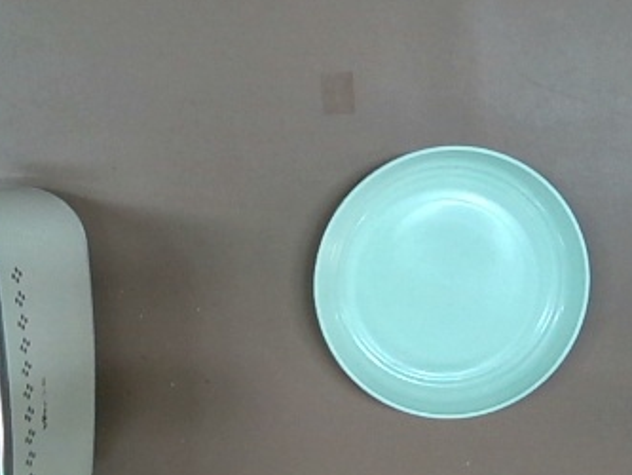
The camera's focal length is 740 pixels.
Tell me the distance between the camera and the point at (x=243, y=101).
Answer: Approx. 0.537 m
What distance separates the point at (x=435, y=35) from the camera?
Answer: Approx. 0.536 m
How much distance separates the camera from the point at (x=139, y=2)?
Answer: Approx. 0.530 m
For this image, determine the depth of the point at (x=317, y=84).
Answer: Approx. 0.537 m
What depth does the camera see the point at (x=410, y=35) at?
Answer: Approx. 0.536 m
